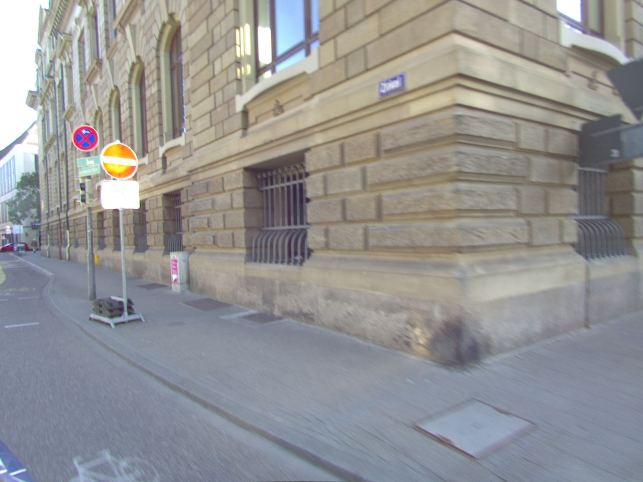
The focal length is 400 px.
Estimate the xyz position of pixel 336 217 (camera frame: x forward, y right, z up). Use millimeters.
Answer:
(5759, 219, 329)

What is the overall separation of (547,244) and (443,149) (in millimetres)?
1979

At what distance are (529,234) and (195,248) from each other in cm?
733

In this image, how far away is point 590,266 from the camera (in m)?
5.71

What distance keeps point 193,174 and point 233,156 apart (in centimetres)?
212

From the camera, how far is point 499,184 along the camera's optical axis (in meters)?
4.69

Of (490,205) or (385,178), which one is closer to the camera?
(490,205)

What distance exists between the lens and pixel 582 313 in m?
5.59

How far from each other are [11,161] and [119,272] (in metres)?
75.3

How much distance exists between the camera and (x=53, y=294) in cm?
1117

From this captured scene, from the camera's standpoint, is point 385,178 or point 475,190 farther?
point 385,178

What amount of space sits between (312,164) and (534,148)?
2.96 meters

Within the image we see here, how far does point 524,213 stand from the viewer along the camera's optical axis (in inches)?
195

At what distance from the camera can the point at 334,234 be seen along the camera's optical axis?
227 inches

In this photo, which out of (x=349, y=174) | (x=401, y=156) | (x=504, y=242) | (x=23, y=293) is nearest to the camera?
(x=504, y=242)

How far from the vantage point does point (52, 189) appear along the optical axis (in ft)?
111

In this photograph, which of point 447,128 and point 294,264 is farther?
point 294,264

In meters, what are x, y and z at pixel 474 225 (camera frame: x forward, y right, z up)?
(4.36, 1.63, 0.16)

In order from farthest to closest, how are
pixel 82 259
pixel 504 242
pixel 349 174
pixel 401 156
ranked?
1. pixel 82 259
2. pixel 349 174
3. pixel 401 156
4. pixel 504 242

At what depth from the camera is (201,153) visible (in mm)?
9329

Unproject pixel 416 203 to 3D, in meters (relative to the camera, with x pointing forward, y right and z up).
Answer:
(4.65, 1.08, 0.42)

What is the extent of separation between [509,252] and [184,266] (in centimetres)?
771

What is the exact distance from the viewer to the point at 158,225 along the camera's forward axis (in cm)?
1231
